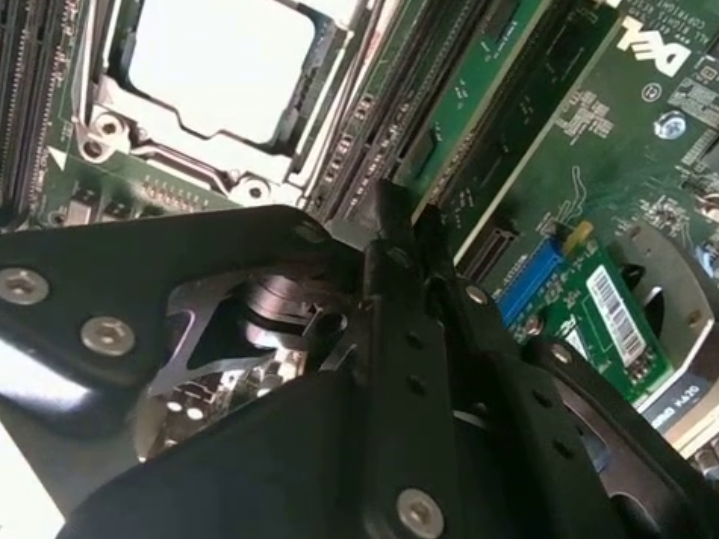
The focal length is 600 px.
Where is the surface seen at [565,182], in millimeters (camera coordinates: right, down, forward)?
(62, -26, 180)

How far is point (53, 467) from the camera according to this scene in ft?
0.229

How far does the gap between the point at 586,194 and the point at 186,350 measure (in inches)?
5.21

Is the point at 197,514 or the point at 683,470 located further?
the point at 683,470

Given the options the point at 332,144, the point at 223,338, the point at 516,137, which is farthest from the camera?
the point at 332,144

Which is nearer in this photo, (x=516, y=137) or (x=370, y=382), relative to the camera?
(x=370, y=382)

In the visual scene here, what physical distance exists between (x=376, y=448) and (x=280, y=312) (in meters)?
0.048

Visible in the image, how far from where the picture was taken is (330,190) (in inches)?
7.29

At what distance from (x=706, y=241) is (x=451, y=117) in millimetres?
94

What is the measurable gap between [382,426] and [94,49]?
0.142 metres

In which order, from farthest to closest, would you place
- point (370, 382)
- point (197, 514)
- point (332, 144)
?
point (332, 144)
point (370, 382)
point (197, 514)

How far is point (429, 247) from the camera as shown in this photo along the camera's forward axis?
0.475 ft

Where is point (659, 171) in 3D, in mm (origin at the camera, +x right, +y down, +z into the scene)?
(88, -29, 176)

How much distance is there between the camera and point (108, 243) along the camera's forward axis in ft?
0.290

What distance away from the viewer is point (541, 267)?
188 mm

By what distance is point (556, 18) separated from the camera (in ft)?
0.490

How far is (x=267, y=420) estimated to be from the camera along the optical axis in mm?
78

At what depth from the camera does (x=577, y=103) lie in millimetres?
166

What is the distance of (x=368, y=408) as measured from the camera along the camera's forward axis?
0.078m

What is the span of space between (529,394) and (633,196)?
0.109 metres

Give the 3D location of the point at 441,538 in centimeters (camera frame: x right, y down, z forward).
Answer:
(0.9, 2.9, 6.5)

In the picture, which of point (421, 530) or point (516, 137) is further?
point (516, 137)

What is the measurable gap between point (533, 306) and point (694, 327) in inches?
2.45
